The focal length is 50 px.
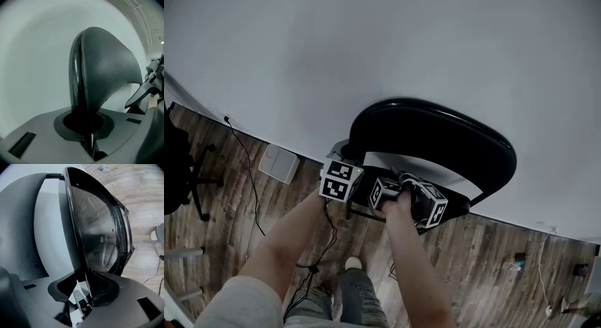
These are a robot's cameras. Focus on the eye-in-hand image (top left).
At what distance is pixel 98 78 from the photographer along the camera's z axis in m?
0.075

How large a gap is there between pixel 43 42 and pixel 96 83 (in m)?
0.158

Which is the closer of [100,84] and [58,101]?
[100,84]

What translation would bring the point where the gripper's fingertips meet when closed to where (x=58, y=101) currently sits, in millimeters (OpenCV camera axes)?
(-68, -2, 2)

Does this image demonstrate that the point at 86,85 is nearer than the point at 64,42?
Yes

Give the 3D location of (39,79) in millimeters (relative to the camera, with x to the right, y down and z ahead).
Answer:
(-100, -5, 93)

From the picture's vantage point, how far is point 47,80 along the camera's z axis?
0.100 metres

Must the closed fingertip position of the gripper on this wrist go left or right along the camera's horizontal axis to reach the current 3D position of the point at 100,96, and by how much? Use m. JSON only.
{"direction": "right", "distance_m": 0.022}

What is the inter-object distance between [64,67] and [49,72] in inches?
1.55

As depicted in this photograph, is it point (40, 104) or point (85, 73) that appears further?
point (40, 104)

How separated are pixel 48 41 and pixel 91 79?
141mm

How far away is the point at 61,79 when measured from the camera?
109 mm

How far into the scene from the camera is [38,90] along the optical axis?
0.095 meters

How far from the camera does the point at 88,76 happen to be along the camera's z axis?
0.231 ft

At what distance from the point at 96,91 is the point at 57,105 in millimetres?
105

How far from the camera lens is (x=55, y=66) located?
10.1cm

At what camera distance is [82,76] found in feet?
0.226

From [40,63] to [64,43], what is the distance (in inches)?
3.01

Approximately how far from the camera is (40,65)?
0.089 m

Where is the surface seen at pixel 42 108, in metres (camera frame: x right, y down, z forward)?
(-0.106, 0.073, 0.100)

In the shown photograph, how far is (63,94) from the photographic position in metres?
0.114

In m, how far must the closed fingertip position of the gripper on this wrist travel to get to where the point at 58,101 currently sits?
0.069

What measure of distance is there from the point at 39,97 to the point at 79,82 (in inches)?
4.50

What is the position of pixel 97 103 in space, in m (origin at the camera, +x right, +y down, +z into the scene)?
(0.026, 0.037, 0.076)
